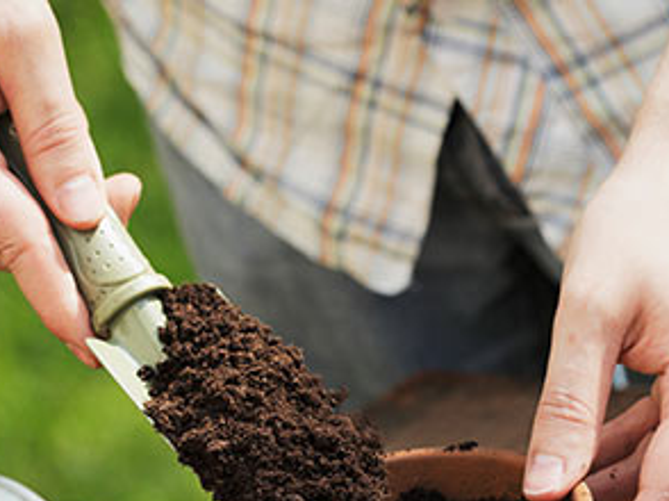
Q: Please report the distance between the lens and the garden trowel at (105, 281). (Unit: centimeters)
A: Roughly 96.3 centimeters.
